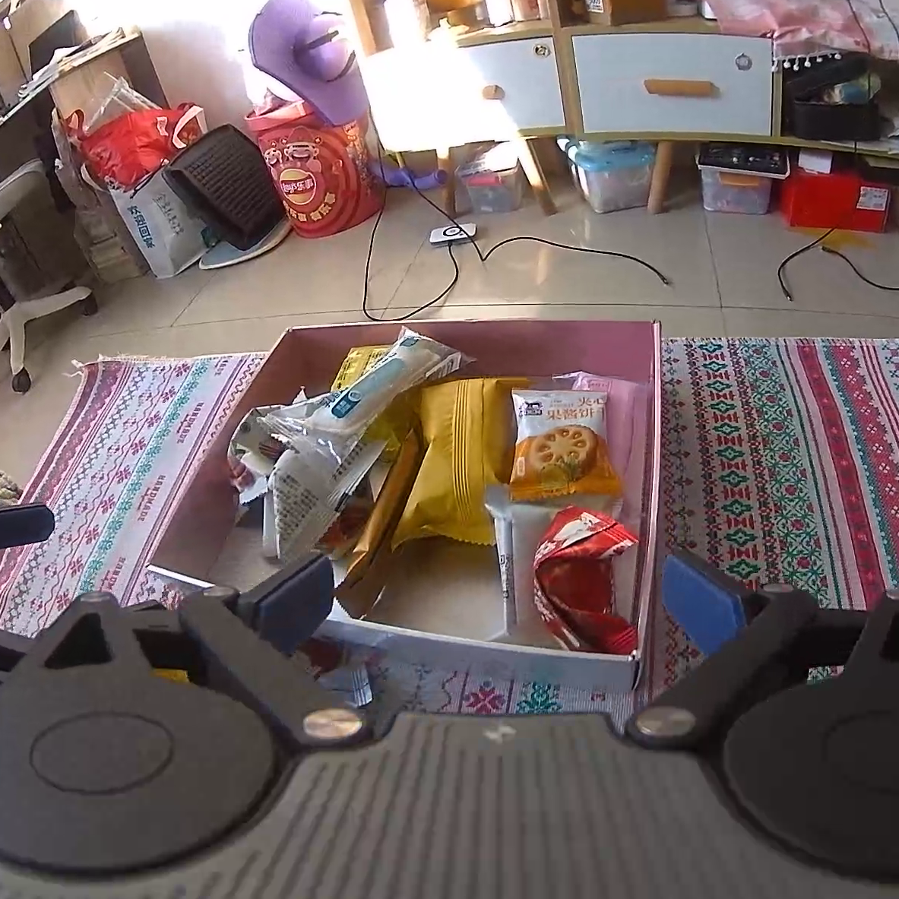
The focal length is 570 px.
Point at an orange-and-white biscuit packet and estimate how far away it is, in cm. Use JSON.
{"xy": [563, 427], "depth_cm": 26.7}
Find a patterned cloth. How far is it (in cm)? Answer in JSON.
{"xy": [837, 468], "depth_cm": 27.3}
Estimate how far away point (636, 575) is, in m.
0.214
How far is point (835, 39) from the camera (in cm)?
67.9
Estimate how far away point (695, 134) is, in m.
0.909
